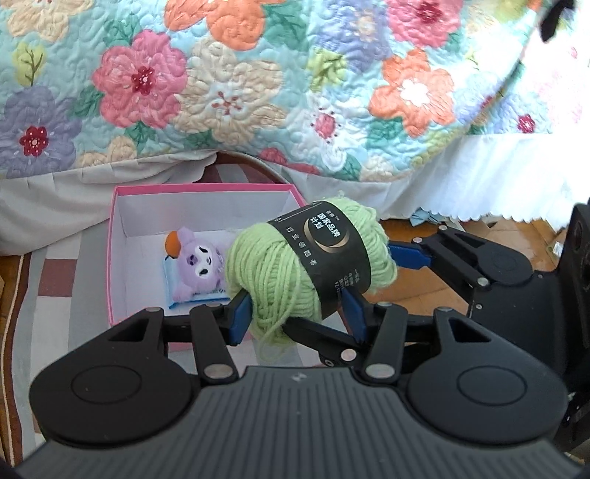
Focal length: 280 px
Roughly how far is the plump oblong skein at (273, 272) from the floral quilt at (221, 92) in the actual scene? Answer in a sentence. In the real scene, the plump oblong skein at (273, 272) and the floral quilt at (221, 92) are separated by 0.289 meters, point to point.
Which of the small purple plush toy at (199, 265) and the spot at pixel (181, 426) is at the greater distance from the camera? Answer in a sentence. Ranking the small purple plush toy at (199, 265) and the spot at pixel (181, 426) by depth, the farther comes out as the small purple plush toy at (199, 265).
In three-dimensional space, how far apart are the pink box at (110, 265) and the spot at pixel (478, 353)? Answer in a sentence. The pink box at (110, 265) and the spot at pixel (478, 353) are 0.331 meters apart.
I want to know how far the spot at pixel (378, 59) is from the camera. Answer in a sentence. The spot at pixel (378, 59) has a depth from the camera of 0.358 meters.
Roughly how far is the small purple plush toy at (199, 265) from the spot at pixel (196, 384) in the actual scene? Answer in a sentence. From the small purple plush toy at (199, 265) to the spot at pixel (196, 384) it is 0.316 meters.
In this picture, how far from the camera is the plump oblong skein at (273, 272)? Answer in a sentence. Looking through the camera, the plump oblong skein at (273, 272) is about 0.134 meters away.
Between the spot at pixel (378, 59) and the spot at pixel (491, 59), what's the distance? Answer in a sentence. The segment joining the spot at pixel (378, 59) and the spot at pixel (491, 59) has a length of 0.259 meters.
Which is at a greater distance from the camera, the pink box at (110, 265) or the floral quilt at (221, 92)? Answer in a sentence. Of the pink box at (110, 265) and the floral quilt at (221, 92), the one sitting further away is the floral quilt.
